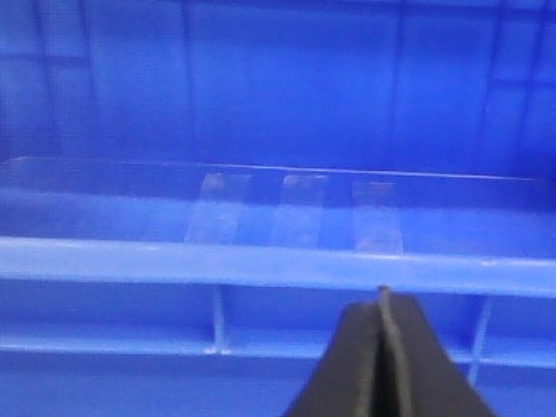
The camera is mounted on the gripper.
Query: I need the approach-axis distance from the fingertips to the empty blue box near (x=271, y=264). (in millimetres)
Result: 60 mm.
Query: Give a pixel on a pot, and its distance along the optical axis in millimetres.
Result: No pot in this image.
